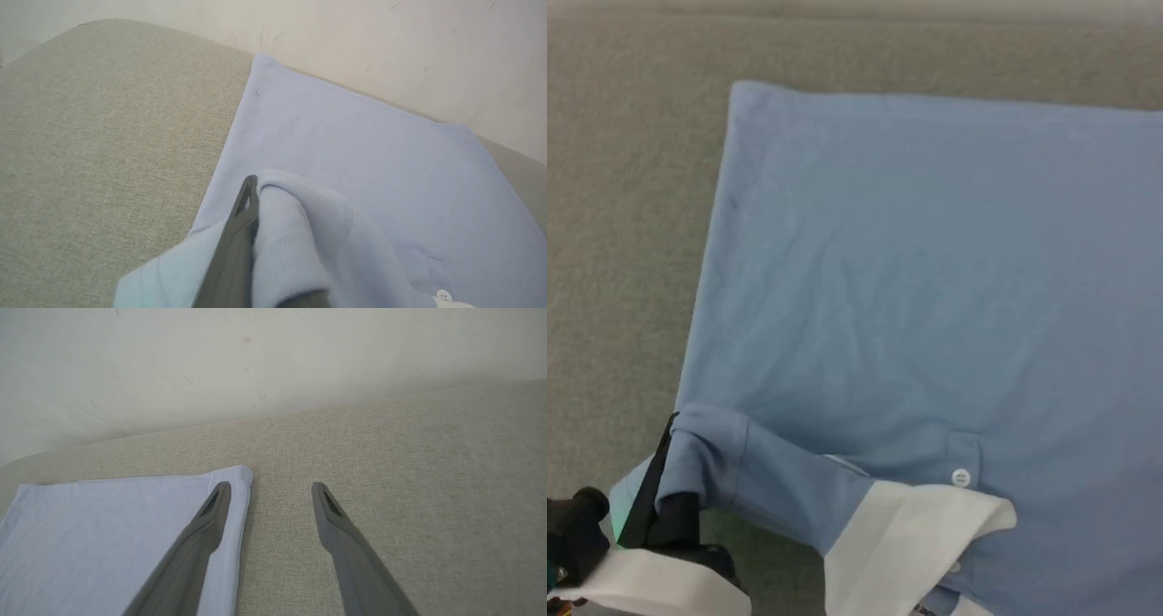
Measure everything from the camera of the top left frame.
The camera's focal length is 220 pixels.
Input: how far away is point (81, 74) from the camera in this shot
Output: 9.3 in.
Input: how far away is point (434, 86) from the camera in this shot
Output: 22.2 in.
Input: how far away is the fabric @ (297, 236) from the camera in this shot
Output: 2.7 in.
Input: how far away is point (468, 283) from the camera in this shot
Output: 7.5 in.
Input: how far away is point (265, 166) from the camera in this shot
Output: 8.1 in.
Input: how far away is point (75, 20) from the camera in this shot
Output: 20.7 in.
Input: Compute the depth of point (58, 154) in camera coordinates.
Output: 6.7 in.
